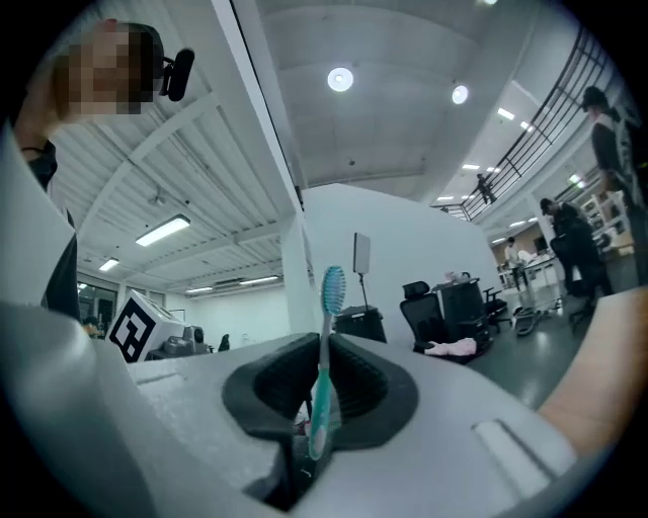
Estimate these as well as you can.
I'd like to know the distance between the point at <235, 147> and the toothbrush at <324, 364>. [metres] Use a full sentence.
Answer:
The point at <235, 147> and the toothbrush at <324, 364> sit about 1.69 m from each other.
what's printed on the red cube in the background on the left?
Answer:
cube's white, with a black geometric design
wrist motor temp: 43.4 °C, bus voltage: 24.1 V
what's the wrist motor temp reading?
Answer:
43.4 °C
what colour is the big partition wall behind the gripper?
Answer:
white
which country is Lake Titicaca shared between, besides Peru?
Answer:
Lake Titicaca is shared between Peru and Bolivia.
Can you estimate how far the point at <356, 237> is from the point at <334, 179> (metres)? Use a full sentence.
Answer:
From the point at <334, 179> to the point at <356, 237> it is 5.45 m.
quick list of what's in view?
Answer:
toothbrush, gripper jaws, office chairs, white cube, people, railing, ceiling lights
